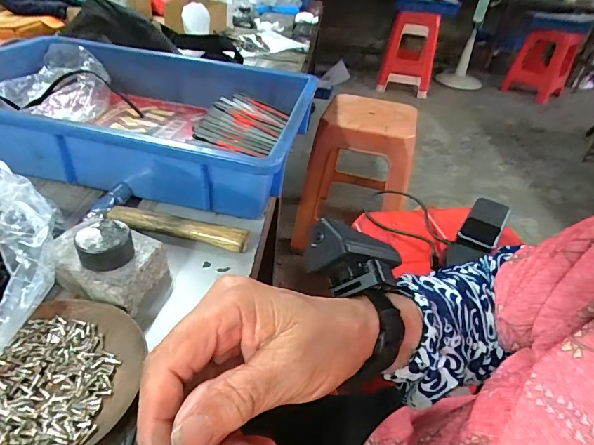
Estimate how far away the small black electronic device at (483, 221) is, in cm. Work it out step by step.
Edges: (491, 200), (474, 245)
True size ~ 7.4 cm
Size in the image = sqrt((491 - 474)**2 + (245 - 200)**2) = 48 px
Focal length ~ 390 px
Distance from the camera = focal length * true size / size in the image = 390 * 7.4 / 48 = 60.1 cm
